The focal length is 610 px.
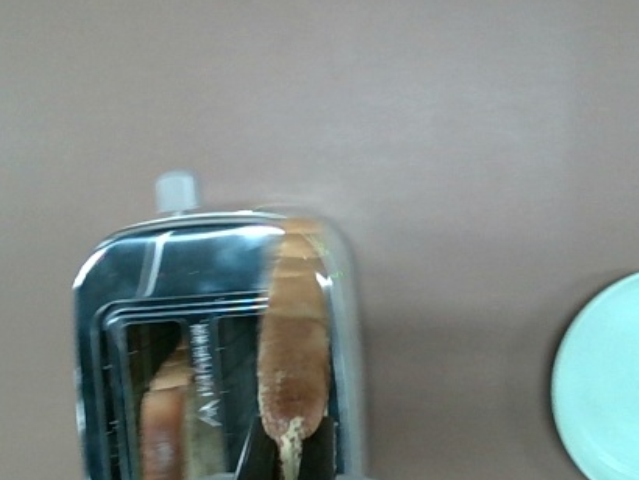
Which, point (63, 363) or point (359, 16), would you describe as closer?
point (359, 16)

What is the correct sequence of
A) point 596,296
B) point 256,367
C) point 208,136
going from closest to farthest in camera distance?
1. point 256,367
2. point 596,296
3. point 208,136

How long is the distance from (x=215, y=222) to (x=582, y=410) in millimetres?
345

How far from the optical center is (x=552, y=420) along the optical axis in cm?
49.6

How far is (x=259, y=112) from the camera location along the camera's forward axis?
1.663ft

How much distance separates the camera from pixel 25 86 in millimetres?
525

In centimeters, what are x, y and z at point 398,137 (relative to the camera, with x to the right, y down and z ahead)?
(6.5, -8.5, 49.7)

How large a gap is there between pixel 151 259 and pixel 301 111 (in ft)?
0.729

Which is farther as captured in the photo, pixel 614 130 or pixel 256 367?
pixel 614 130

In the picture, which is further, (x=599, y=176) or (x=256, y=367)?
(x=599, y=176)

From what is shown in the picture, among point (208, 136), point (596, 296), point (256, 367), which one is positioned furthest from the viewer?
point (208, 136)

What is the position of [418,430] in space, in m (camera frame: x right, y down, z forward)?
(0.083, 0.160, 0.508)

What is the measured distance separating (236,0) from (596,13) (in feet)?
0.968

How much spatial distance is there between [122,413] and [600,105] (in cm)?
41.9

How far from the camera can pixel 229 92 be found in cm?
50.8

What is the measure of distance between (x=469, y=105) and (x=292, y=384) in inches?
15.63

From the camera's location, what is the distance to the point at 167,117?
51.5cm

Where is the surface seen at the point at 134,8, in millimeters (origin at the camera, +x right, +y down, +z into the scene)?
(-158, -198, 512)

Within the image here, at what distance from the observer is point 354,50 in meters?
0.496

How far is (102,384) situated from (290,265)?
0.210 meters

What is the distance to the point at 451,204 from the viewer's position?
0.495 meters

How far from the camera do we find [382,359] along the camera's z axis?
50.7 cm

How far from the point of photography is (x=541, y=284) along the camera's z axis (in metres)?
0.492
